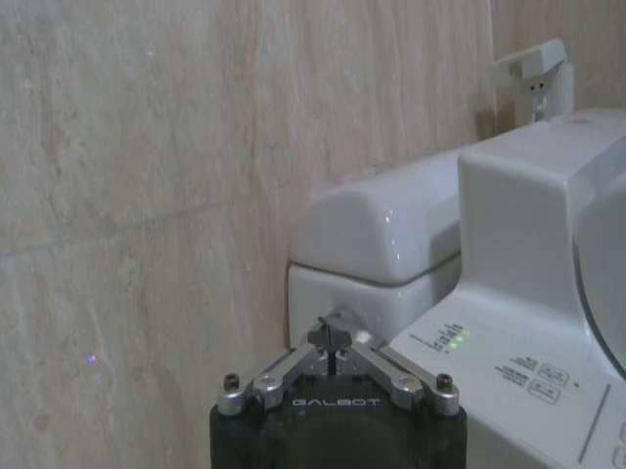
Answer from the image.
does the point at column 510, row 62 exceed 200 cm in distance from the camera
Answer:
Nope
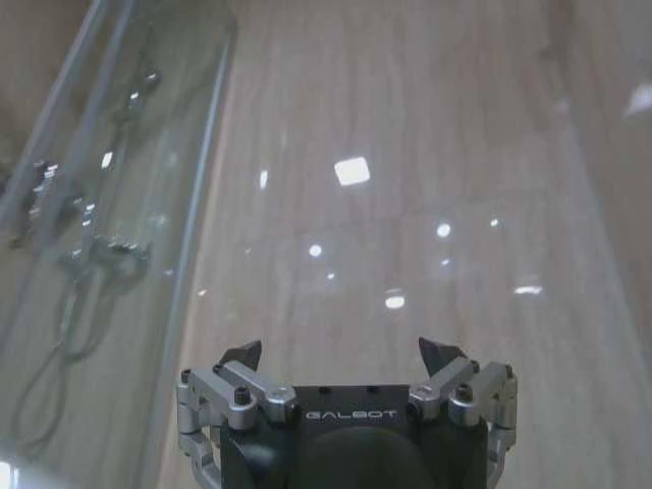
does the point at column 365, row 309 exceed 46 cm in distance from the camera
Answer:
Yep
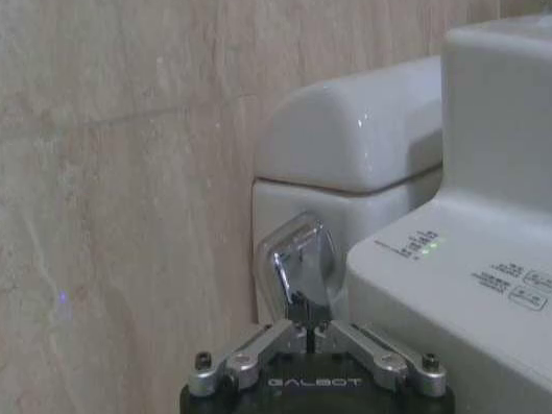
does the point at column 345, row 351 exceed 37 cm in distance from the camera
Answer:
Nope
